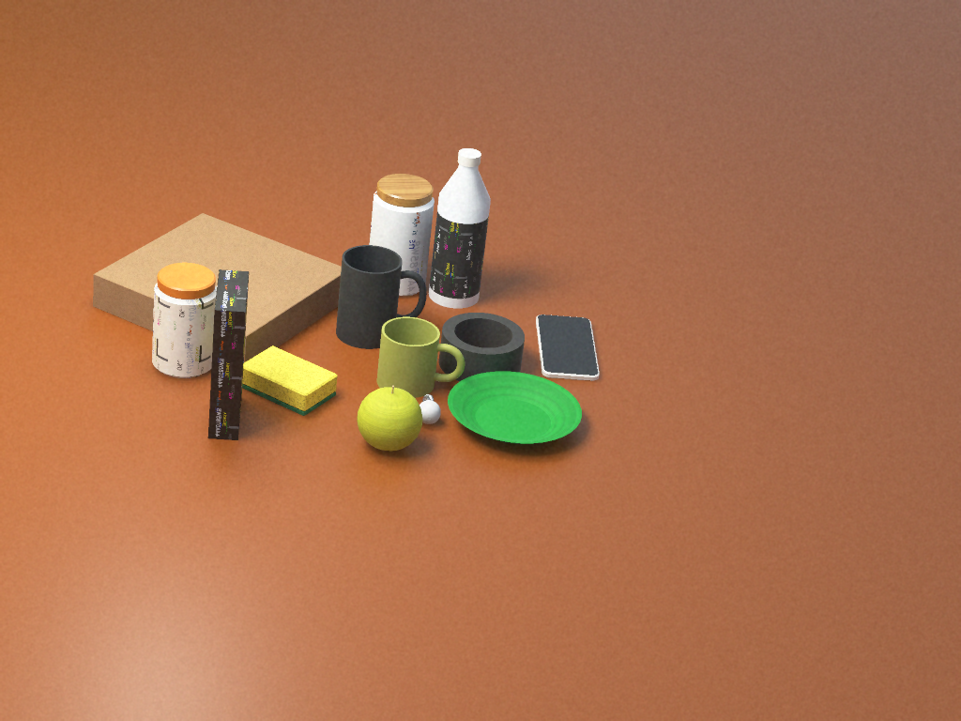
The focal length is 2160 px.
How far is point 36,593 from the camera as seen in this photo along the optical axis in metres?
2.31

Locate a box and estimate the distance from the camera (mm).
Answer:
(228, 354), 2542 mm

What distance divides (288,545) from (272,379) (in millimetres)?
307

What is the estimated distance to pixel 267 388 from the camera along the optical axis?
2682mm

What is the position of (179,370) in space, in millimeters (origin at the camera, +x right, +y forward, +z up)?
(-375, 2700, -12)

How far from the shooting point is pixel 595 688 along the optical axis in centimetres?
227.2

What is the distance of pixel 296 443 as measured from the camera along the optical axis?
2.61 meters

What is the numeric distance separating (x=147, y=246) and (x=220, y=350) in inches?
16.11

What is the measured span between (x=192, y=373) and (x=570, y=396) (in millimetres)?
474

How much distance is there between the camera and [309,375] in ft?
8.83

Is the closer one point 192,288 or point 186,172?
point 192,288

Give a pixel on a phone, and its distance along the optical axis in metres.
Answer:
(567, 347), 2.866 metres

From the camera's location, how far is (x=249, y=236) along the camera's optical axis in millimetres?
2953

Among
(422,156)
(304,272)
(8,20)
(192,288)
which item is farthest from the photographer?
(8,20)

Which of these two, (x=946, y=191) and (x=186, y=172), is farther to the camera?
(x=946, y=191)

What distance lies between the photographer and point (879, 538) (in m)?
2.57

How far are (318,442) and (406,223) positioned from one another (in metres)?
0.40

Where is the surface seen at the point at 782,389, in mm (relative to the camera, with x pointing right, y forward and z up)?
(397, 2849, -38)

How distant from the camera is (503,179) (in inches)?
130.07
